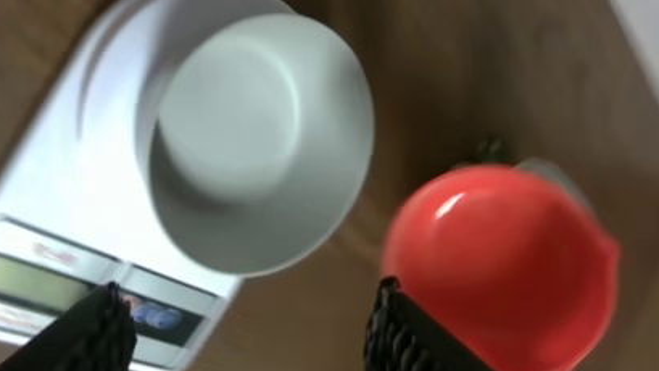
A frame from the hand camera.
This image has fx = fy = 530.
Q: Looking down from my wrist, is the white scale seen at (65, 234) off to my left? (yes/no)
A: Yes
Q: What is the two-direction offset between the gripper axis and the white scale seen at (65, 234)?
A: Left by 9.1 centimeters / down by 8.3 centimeters
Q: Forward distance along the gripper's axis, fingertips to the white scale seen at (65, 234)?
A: Around 13.6 centimeters
